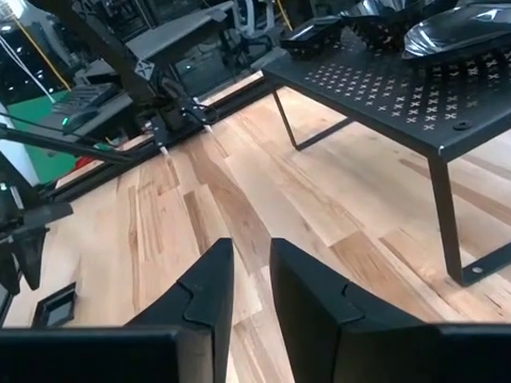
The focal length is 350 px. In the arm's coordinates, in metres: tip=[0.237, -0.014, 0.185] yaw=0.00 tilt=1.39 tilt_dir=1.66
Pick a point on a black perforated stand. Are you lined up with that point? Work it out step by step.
Black perforated stand: pixel (442, 107)
Going straight down, the gripper lands: below the image
Error right in the image ≈ 0.121 m
Error up in the image ≈ 0.143 m
Image right, in the arm's axes = (cos(yaw), sin(yaw)) = (cos(0.00), sin(0.00)) = (1.000, 0.000)
Image up, in the arm's axes = (-sin(yaw), cos(yaw)) = (0.000, 1.000)
Move = error right × image right + error up × image up = 0.121 × (1.000, 0.000) + 0.143 × (0.000, 1.000) = (0.121, 0.143) m
Goal = tip + move = (0.237, -0.014) + (0.121, 0.143) = (0.358, 0.129) m
Distance to move = √(0.121² + 0.143²) = 0.187 m
Lined up (within 0.02 m)? 0.187 ≥ 0.02, so no
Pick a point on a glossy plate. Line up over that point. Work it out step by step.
Glossy plate: pixel (477, 28)
Going straight down, the gripper lands: below the image
Error right in the image ≈ 0.163 m
Error up in the image ≈ 0.173 m
Image right, in the arm's axes = (cos(yaw), sin(yaw)) = (cos(0.00), sin(0.00)) = (1.000, 0.000)
Image up, in the arm's axes = (-sin(yaw), cos(yaw)) = (0.000, 1.000)
Move = error right × image right + error up × image up = 0.163 × (1.000, 0.000) + 0.173 × (0.000, 1.000) = (0.163, 0.173) m
Goal = tip + move = (0.237, -0.014) + (0.163, 0.173) = (0.400, 0.159) m
Distance to move = √(0.163² + 0.173²) = 0.238 m
Lined up before moving (within 0.02 m)? 0.238 ≥ 0.02, so no
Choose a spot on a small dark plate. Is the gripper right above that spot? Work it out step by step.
Small dark plate: pixel (53, 313)
Going straight down, the gripper lands: below the image
Error right in the image ≈ -0.352 m
Error up in the image ≈ 0.219 m
Image right, in the arm's axes = (cos(yaw), sin(yaw)) = (cos(0.00), sin(0.00)) = (1.000, 0.000)
Image up, in the arm's axes = (-sin(yaw), cos(yaw)) = (0.000, 1.000)
Move = error right × image right + error up × image up = -0.352 × (1.000, 0.000) + 0.219 × (0.000, 1.000) = (-0.352, 0.219) m
Goal = tip + move = (0.237, -0.014) + (-0.352, 0.219) = (-0.115, 0.205) m
Distance to move = √((-0.352)² + 0.219²) = 0.415 m
Lined up (within 0.02 m)? 0.415 ≥ 0.02, so no
